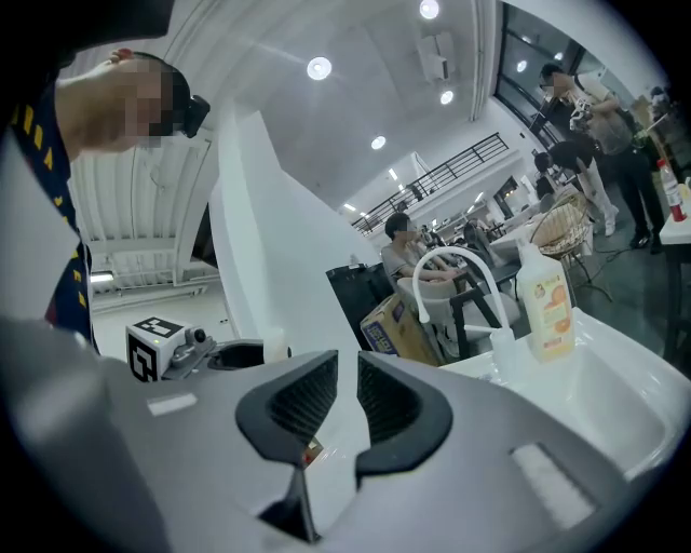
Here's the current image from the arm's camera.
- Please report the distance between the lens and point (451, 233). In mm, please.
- 5033 millimeters.
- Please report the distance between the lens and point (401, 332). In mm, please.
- 862 millimeters.
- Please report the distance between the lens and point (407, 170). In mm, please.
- 5417 millimeters.
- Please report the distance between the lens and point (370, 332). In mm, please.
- 817 millimeters.
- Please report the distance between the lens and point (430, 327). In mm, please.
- 1273 millimeters.
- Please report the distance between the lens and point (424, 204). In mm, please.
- 5072 millimeters.
